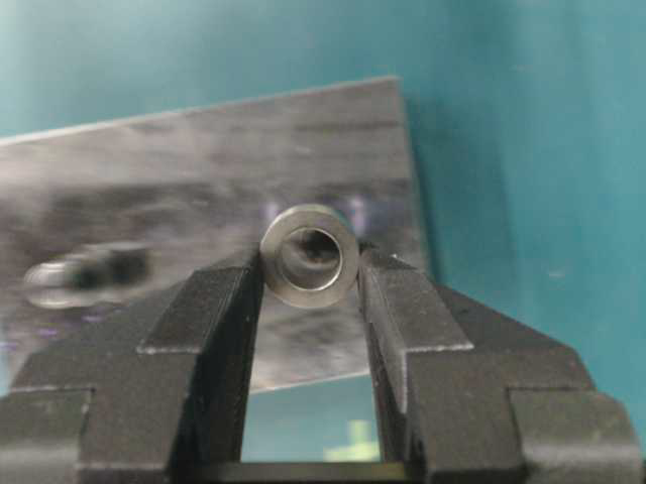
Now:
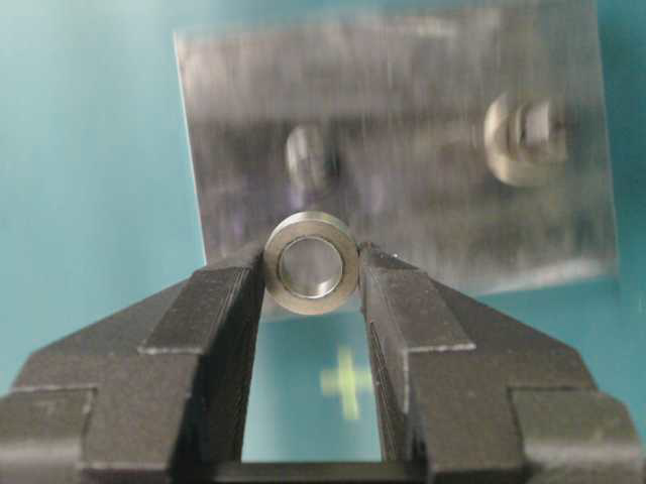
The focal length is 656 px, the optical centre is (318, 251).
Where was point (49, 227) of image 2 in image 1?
out of view
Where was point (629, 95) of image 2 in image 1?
[454, 169]
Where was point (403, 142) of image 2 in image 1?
[207, 235]
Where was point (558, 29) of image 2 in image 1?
[361, 112]
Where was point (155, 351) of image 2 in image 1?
on the gripper
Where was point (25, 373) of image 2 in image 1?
on the gripper
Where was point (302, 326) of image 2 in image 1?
hidden
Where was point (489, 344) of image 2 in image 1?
on the gripper
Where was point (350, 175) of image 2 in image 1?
[153, 272]
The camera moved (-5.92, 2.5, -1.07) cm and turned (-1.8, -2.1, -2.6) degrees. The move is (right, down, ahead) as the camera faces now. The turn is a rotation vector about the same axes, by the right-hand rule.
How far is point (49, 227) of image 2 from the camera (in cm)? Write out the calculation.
Same point in image 1: out of view, so can't triangulate
Depth by eye ≈ 26.2 cm
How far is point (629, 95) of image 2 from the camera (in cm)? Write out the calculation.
Same point in image 1: (454, 169)
Lens distortion: small
Without the rotation = (454, 169) rotated by (1.8, 2.1, 2.6) degrees = (484, 154)
Parallax in x = 484 - 629 = -145 px
Pixels from centre = 484 - 318 = 166 px
Depth = (focal length × move right - pixels from centre × move ahead) / parallax = (656 × (-5.92) - 166 × (-1.07)) / (-145) = (-3883.52 - (-177.62)) / (-145) = -3705.9 / (-145) = 25.6 cm
